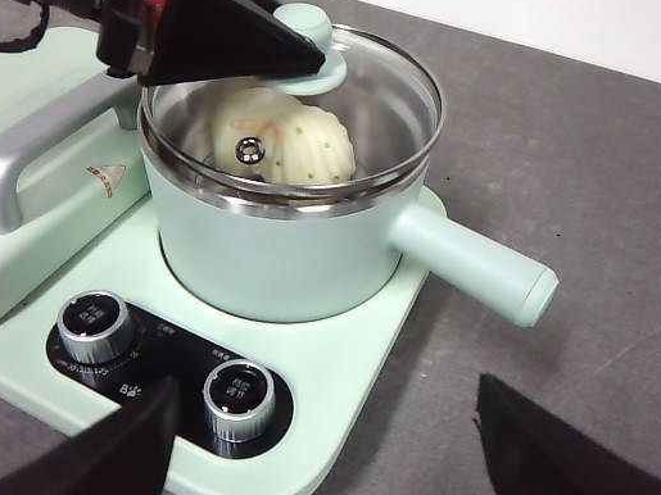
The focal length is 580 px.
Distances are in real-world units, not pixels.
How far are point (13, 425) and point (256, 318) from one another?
148mm

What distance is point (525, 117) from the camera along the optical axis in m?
0.60

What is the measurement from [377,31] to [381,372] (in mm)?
479

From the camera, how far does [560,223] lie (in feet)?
1.59

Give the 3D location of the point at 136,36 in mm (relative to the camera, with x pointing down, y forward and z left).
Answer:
(-88, 243, 81)

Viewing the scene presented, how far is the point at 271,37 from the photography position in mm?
261

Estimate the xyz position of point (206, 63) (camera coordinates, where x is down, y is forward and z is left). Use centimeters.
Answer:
(-8.3, 26.4, 5.6)

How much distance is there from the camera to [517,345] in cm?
39.2

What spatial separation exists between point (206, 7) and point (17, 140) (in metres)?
0.13

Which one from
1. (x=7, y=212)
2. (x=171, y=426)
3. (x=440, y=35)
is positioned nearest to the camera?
(x=171, y=426)

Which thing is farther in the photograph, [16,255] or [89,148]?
[89,148]

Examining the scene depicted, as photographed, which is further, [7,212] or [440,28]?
[440,28]

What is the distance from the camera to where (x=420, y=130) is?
0.32 m

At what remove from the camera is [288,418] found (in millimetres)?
274

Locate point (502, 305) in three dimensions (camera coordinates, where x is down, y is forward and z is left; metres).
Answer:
(0.028, 0.273, -0.081)

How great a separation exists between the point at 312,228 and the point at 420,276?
0.11 meters

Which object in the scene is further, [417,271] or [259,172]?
[417,271]

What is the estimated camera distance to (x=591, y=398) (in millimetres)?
368

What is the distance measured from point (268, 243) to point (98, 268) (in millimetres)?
122

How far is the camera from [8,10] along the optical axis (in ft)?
2.16

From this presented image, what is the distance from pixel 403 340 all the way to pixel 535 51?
0.47 meters

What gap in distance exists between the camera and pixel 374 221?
0.929 ft

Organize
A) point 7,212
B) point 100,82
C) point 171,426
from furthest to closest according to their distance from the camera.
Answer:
point 100,82, point 7,212, point 171,426
